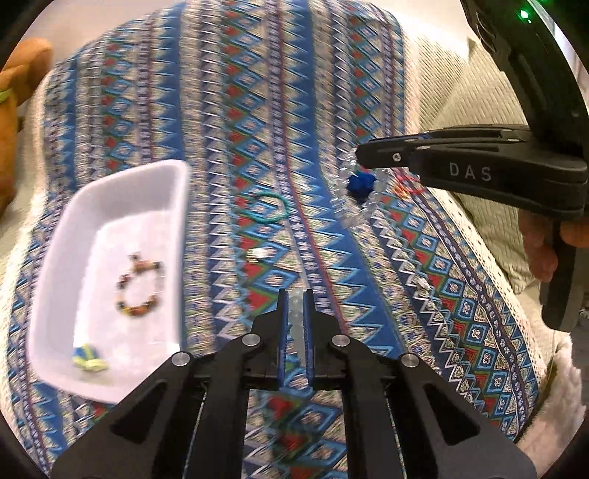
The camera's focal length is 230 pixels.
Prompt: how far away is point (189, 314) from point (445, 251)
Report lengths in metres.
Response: 0.327

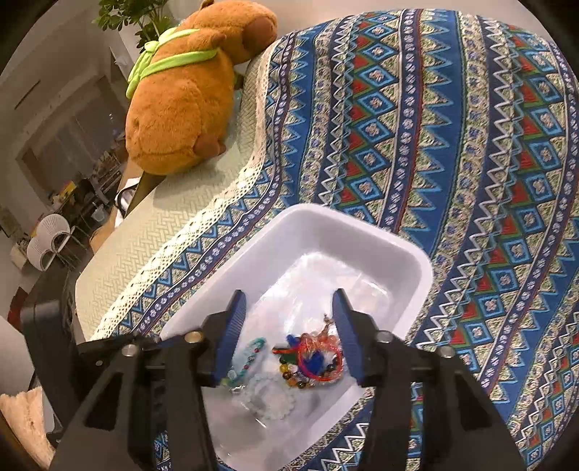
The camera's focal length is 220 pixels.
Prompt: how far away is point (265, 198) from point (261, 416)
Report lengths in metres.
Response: 0.330

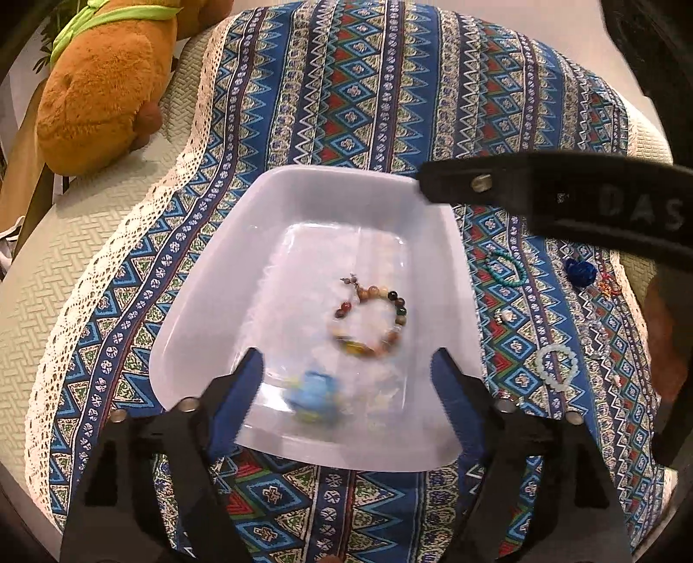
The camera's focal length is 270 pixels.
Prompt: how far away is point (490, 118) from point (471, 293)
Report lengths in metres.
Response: 0.262

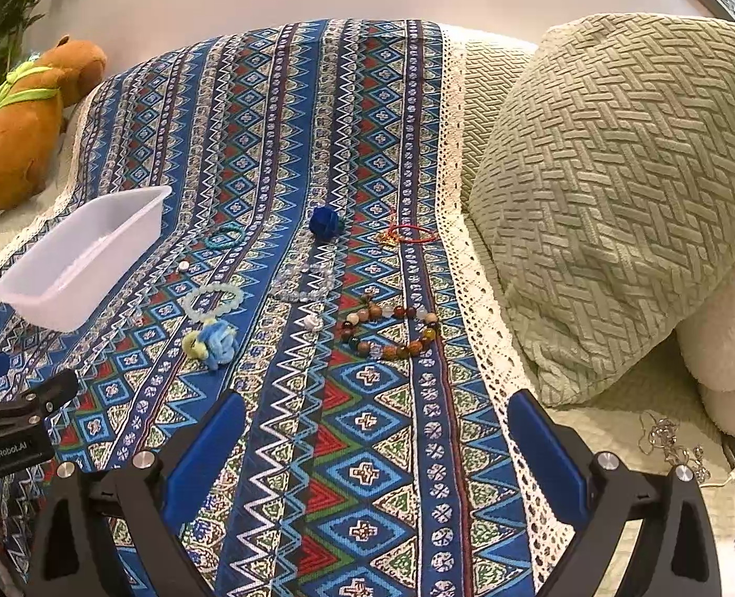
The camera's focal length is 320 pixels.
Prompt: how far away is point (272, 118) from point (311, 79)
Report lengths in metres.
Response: 0.085

